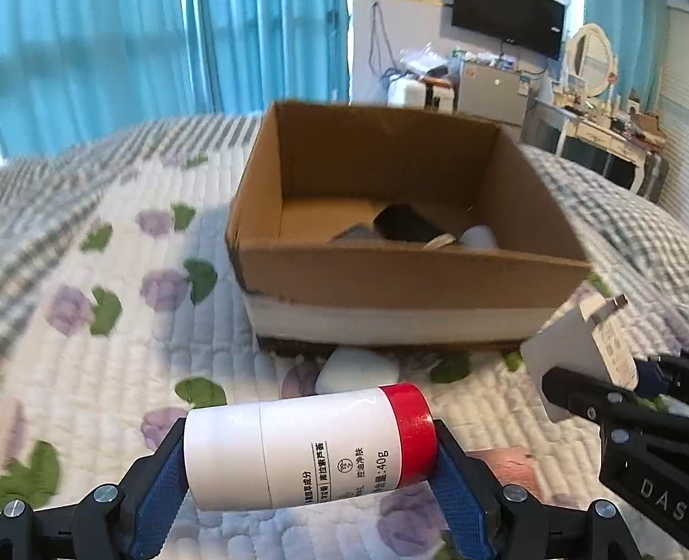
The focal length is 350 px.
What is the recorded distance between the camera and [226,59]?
1.74 metres

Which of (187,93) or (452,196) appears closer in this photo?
(452,196)

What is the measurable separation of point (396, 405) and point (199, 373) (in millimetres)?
154

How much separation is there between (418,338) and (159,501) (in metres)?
0.18

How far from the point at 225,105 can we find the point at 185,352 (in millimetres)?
2177

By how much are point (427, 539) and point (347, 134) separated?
315mm

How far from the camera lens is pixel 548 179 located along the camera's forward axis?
0.44 m

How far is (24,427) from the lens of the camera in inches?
3.94

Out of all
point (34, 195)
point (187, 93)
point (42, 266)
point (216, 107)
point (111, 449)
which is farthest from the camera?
point (216, 107)

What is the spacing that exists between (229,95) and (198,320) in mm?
2144

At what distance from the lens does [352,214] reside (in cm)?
33.6

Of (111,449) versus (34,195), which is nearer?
(111,449)

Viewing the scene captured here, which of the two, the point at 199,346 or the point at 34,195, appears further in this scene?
the point at 34,195

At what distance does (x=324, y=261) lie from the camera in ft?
0.54

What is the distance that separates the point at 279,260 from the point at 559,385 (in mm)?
142

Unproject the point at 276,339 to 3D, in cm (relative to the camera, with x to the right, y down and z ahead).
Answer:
(-4.4, 3.9, 22.2)

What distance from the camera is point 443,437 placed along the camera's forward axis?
9.5 centimetres

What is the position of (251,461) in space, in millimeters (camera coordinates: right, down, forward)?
(-24, 47, 80)

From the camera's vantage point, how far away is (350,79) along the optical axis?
5.991 ft

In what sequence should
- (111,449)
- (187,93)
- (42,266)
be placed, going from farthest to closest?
(187,93), (42,266), (111,449)

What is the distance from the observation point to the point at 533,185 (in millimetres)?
247

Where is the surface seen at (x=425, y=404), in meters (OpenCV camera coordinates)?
(0.025, 0.037, 0.100)

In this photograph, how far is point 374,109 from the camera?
283mm
